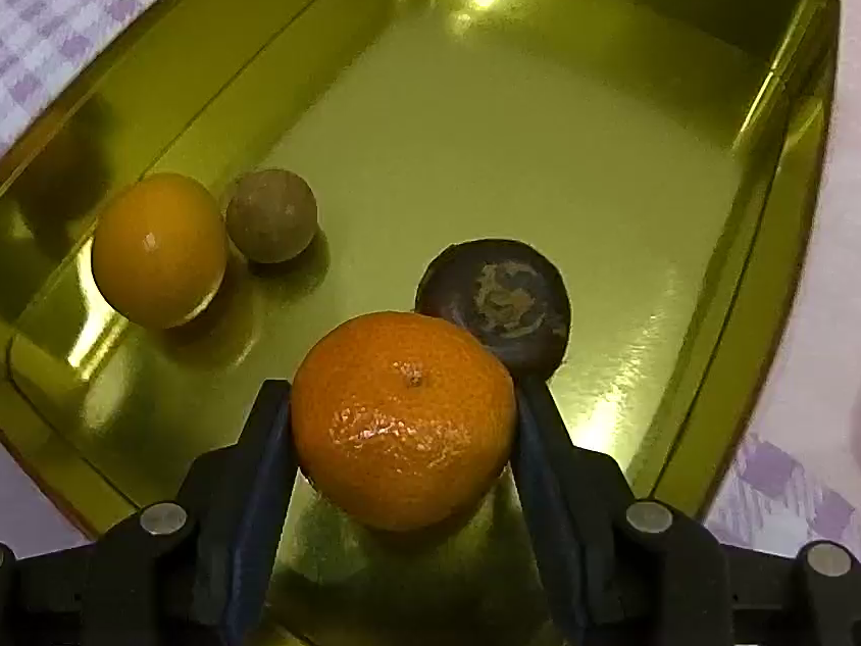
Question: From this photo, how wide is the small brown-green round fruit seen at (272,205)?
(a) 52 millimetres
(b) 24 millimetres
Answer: (b) 24 millimetres

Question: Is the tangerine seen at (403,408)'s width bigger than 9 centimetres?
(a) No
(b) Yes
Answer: (a) No

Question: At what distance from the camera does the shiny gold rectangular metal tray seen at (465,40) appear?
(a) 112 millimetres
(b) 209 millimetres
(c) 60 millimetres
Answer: (b) 209 millimetres

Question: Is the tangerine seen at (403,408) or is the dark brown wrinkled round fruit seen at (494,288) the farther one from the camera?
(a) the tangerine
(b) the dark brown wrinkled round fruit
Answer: (b) the dark brown wrinkled round fruit

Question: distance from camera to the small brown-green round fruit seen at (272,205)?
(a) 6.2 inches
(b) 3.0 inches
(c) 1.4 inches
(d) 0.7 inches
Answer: (a) 6.2 inches

